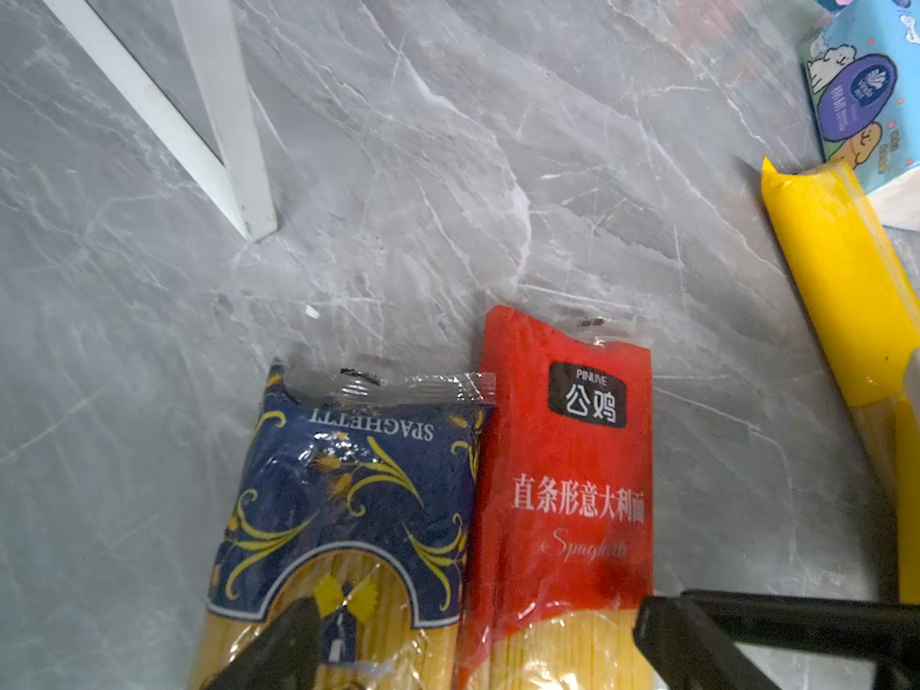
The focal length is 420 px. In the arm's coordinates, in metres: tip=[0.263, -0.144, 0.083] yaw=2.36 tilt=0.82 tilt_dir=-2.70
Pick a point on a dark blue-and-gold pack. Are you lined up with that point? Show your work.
Dark blue-and-gold pack: pixel (347, 484)
Where the gripper would land if lowered vertically: (440, 593)
Offset right in the image ≈ -0.032 m
Offset up in the image ≈ 0.032 m
Image right, in the arm's axes = (cos(yaw), sin(yaw)) = (cos(2.36), sin(2.36)) = (-0.710, 0.704)
Image up, in the arm's axes = (-sin(yaw), cos(yaw)) = (-0.704, -0.710)
Move = offset right × image right + offset up × image up = -0.032 × (-0.710, 0.704) + 0.032 × (-0.704, -0.710) = (0.000, -0.045) m
Goal = tip + move = (0.263, -0.144) + (0.000, -0.045) = (0.263, -0.189) m
Distance to move = √(0.000² + (-0.045)²) = 0.045 m
Lined up (within 0.02 m)? 0.045 ≥ 0.02, so no
